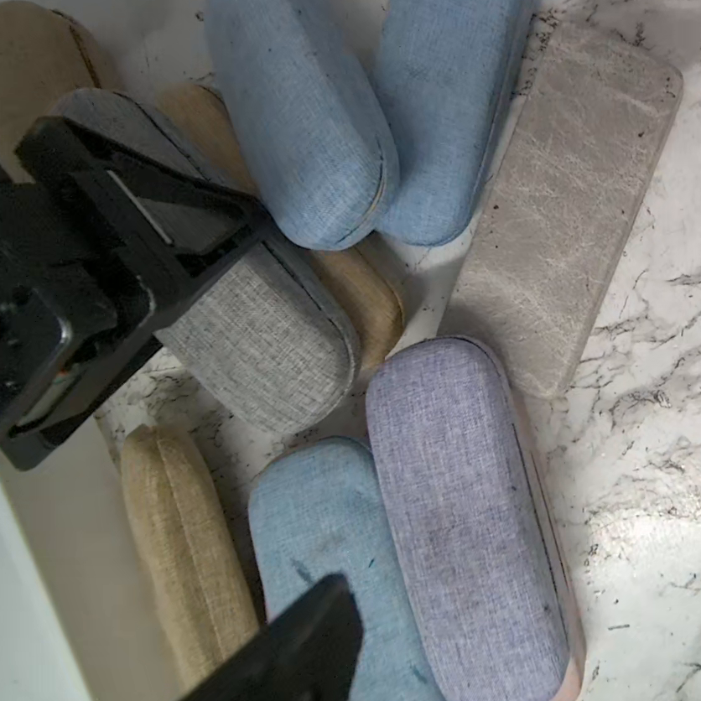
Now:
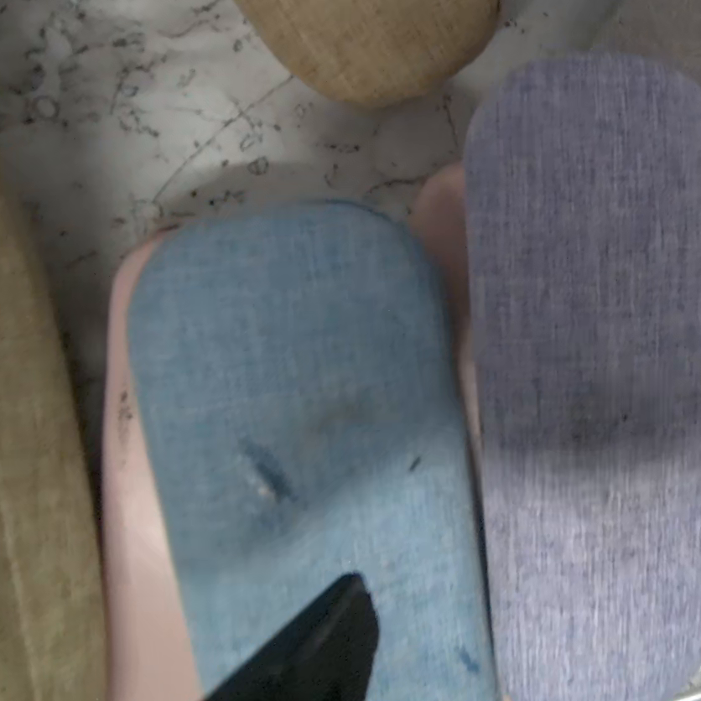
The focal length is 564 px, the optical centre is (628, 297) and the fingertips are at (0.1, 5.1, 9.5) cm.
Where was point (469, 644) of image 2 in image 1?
[418, 664]
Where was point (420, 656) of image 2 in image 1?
[390, 670]
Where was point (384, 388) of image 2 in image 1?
[351, 525]
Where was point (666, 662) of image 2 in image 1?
[523, 674]
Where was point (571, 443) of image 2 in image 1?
[430, 543]
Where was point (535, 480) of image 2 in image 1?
[418, 565]
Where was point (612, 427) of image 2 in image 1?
[448, 532]
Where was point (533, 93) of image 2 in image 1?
[385, 376]
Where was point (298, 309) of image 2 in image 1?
[309, 494]
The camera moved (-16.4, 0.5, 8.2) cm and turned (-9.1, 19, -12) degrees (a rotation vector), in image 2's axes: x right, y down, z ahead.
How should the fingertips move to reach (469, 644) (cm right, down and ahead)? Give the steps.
In image 1: (418, 664)
Lens distortion: small
Without the rotation = (418, 664) rotated by (9.1, -19, 12) degrees = (119, 535)
Parallax in x = 119 - 469 = -350 px
Pixels from centre = 119 - 628 = -509 px
Depth = (focal length * move right - pixels from centre * move ahead) / parallax = (564 * (-16.4) - (-509) * 8.2) / (-350) = (-9249.6 - (-4173.8)) / (-350) = -5075.8 / (-350) = 14.5 cm
Right of the camera: about -4.1 cm
Down from the camera: about 8.3 cm
Offset = (right, down, depth) - fingertips = (-4.1, 8.3, 14.5) - (0.1, 5.1, 9.5) = (-4.2, 3.2, 5.0) cm
Between the fingers? no
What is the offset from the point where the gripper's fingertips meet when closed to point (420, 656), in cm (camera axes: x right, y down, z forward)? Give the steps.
In image 1: (390, 670)
Lens distortion: small
Without the rotation = (390, 670) rotated by (9.1, -19, 12) degrees = (79, 541)
Parallax in x = 79 - 420 = -341 px
Pixels from centre = 79 - 628 = -549 px
Depth = (focal length * move right - pixels from centre * move ahead) / parallax = (564 * (-16.4) - (-549) * 8.2) / (-341) = (-9249.6 - (-4501.8)) / (-341) = -4747.8 / (-341) = 13.9 cm
Right of the camera: about -5.1 cm
Down from the camera: about 8.2 cm
Offset = (right, down, depth) - fingertips = (-5.1, 8.2, 13.9) - (0.1, 5.1, 9.5) = (-5.2, 3.1, 4.4) cm
Between the fingers? no
